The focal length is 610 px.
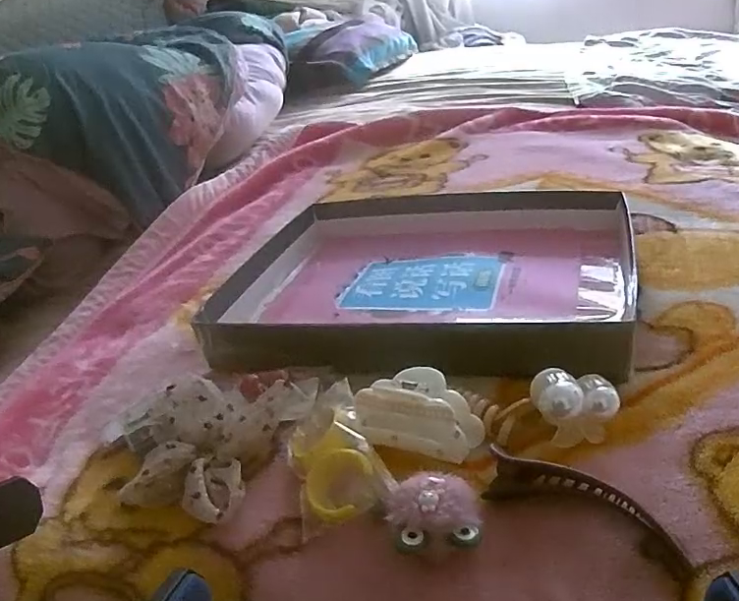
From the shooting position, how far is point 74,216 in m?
0.736

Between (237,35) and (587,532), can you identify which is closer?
(587,532)

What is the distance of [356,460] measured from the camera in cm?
28.3

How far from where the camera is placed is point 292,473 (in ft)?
1.029

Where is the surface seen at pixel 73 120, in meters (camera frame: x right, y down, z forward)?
(-0.359, -0.228, 0.646)

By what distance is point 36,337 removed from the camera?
0.636 metres

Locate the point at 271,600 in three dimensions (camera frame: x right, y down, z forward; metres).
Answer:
(-0.049, 0.136, 0.253)

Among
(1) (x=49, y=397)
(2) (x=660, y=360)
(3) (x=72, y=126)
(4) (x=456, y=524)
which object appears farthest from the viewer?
(3) (x=72, y=126)

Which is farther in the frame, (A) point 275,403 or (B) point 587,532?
(A) point 275,403

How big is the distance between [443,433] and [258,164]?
0.670 metres

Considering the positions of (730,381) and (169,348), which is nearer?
(730,381)

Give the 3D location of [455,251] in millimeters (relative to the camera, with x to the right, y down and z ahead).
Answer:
(73, -43, 520)

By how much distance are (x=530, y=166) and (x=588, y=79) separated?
548mm

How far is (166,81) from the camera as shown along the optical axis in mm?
760

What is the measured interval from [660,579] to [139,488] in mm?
270

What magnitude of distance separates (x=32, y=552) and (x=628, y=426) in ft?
1.194

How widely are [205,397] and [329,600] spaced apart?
15.0 centimetres

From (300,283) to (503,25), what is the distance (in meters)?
2.677

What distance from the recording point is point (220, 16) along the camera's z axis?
123.5 centimetres

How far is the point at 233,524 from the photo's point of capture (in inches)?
11.45

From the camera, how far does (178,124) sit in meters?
0.765

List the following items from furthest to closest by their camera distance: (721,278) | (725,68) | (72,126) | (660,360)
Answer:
(725,68)
(72,126)
(721,278)
(660,360)

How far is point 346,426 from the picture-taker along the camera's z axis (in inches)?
11.99
